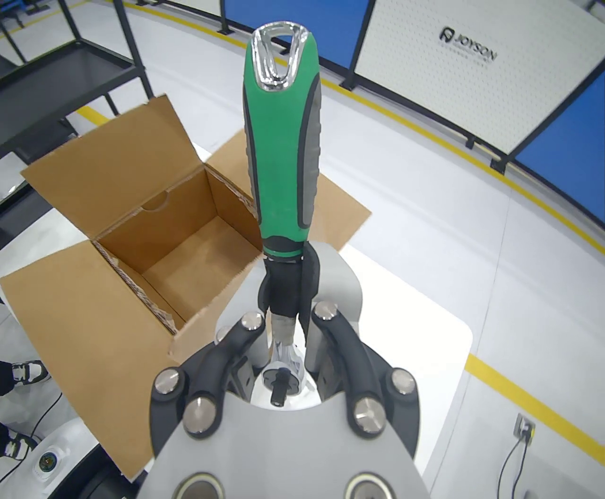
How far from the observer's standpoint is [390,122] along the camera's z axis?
195.7 cm

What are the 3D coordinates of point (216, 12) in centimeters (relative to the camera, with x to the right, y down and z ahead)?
(-81.5, -238.5, 210.9)

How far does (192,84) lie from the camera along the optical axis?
1721mm

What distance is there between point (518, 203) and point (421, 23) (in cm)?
156.0

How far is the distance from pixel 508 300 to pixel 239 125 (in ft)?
6.90

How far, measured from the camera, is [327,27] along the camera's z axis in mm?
1835

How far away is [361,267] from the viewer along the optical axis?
55.4 cm

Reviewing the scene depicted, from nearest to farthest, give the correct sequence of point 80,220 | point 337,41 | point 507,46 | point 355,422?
point 355,422
point 80,220
point 507,46
point 337,41

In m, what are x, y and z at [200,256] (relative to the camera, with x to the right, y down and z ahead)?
(-0.222, 0.020, 0.521)

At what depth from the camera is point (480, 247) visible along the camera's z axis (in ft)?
4.84

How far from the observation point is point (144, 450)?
0.24m

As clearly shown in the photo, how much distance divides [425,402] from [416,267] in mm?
1018

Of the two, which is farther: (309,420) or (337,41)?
(337,41)

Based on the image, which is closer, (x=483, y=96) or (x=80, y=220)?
(x=80, y=220)

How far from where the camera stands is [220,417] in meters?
0.06

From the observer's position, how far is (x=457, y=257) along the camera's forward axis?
4.631 feet

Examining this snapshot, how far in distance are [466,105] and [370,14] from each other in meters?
1.03

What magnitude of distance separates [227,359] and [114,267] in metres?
0.36

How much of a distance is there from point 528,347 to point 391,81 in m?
2.17

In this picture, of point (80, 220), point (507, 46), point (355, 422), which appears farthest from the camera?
point (507, 46)

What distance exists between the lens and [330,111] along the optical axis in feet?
6.23

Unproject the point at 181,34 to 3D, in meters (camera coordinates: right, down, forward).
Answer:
(-1.139, -2.115, 2.071)

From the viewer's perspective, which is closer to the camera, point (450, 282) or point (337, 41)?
point (450, 282)
